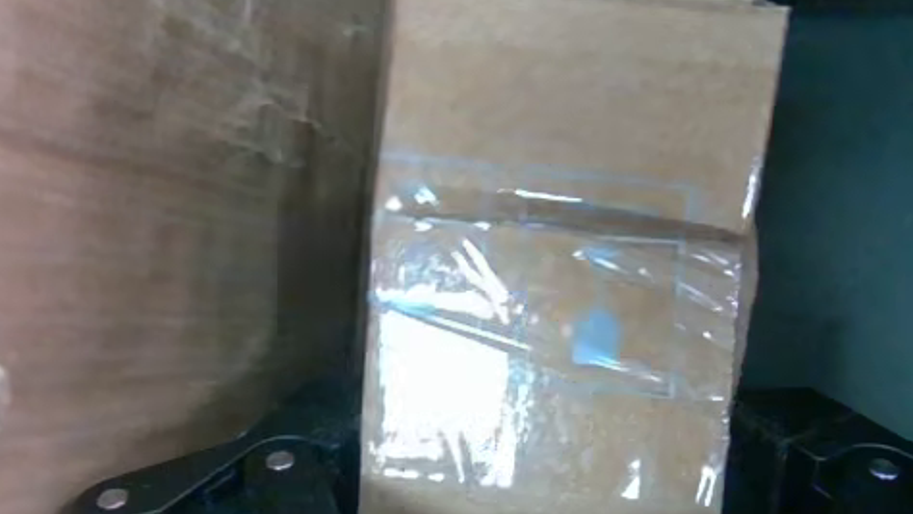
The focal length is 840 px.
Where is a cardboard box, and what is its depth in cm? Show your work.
Position in the image: (574, 128)
Endpoints: (368, 339), (732, 375)
Apparent size = √((732 - 368)² + (375 - 339)²) = 366 px
True size ≈ 5.3 cm
Depth = focal length × true size / apparent size = 840 × 5.3 / 366 = 12.2 cm
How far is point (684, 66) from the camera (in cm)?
11.7
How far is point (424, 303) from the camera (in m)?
0.121
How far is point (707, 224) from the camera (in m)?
0.119
